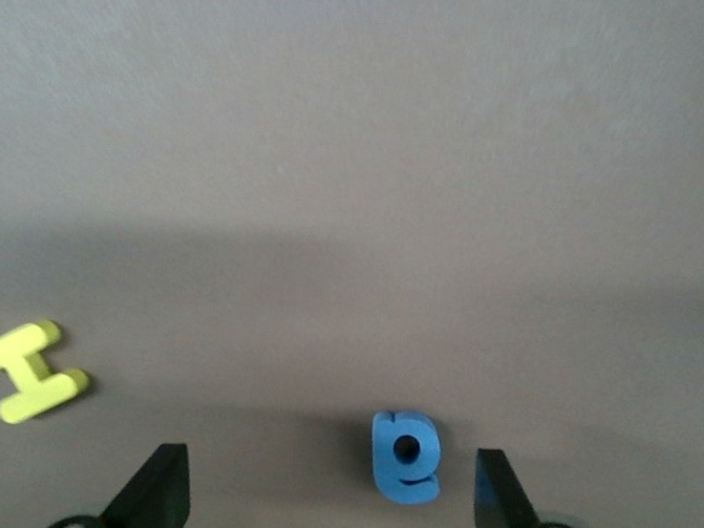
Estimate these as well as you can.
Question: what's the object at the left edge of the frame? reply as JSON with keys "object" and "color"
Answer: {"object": "letter-shaped piece, like an H or I", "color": "yellow"}

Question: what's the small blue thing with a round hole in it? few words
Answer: a toy character shaped like g or 9

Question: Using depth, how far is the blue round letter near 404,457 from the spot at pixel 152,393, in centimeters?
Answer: 9 centimeters.

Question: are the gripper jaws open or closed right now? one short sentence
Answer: The gripper jaws are open, with a wide gap between them.

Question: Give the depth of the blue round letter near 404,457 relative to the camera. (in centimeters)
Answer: 19 centimeters.

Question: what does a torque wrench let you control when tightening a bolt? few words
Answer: how much torque is applied

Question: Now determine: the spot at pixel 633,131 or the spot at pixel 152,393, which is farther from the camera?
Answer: The spot at pixel 152,393.

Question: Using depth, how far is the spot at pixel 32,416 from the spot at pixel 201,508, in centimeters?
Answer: 7 centimeters.

